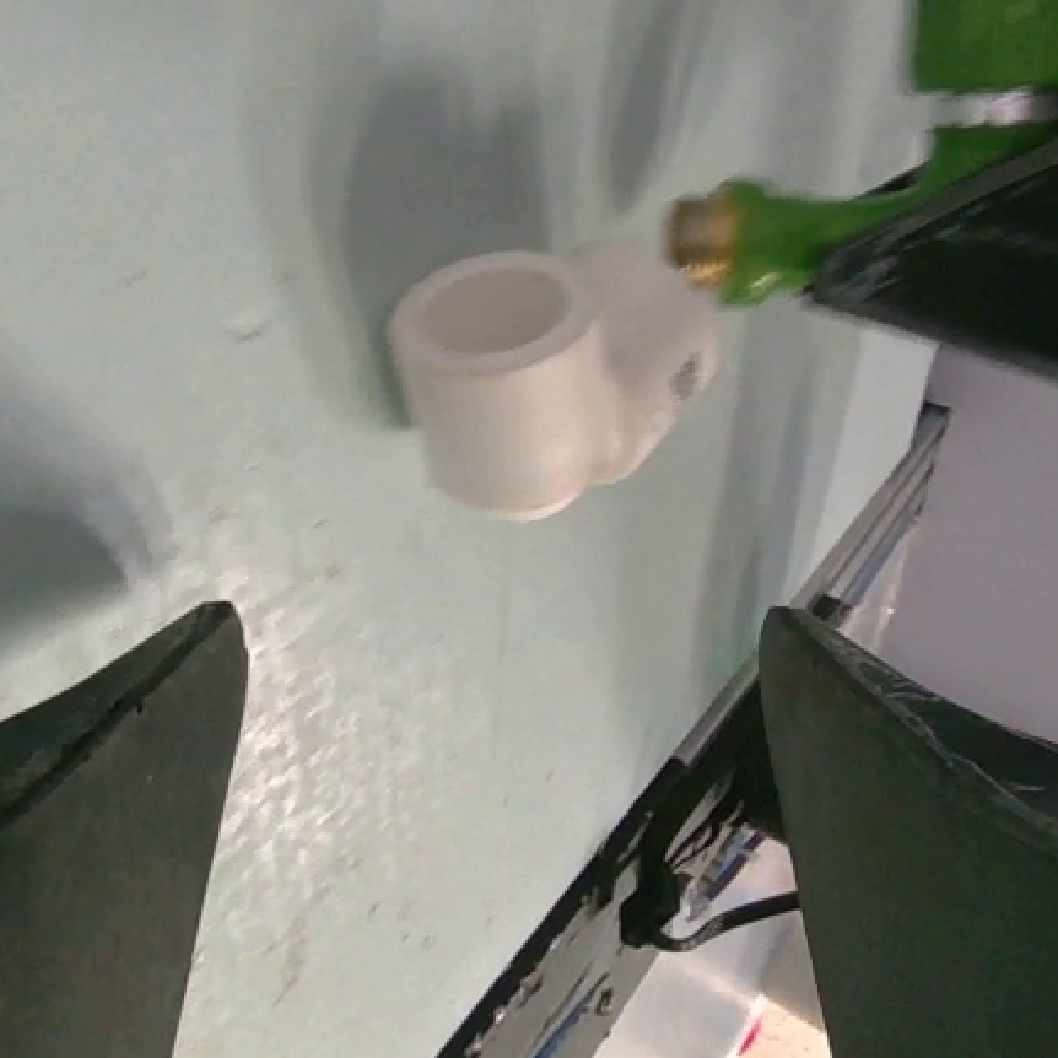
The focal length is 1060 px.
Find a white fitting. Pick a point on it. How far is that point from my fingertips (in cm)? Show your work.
Where the fingertips would meet: pixel (500, 629), depth ~ 14.9 cm
White fitting: pixel (558, 352), depth ~ 15.9 cm
Forward = object depth - fingertip depth = 15.9 - 14.9 = 1.0 cm
Right of the fingertips ~ 0.9 cm
Down from the fingertips ~ -4.0 cm
Total distance = sqrt(forward**2 + right**2 + down**2) = sqrt(1.0**2 + 0.9**2 + (-4.0)**2) = 4.2 cm
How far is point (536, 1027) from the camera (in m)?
0.37
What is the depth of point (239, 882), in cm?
19.3
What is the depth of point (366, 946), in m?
0.25
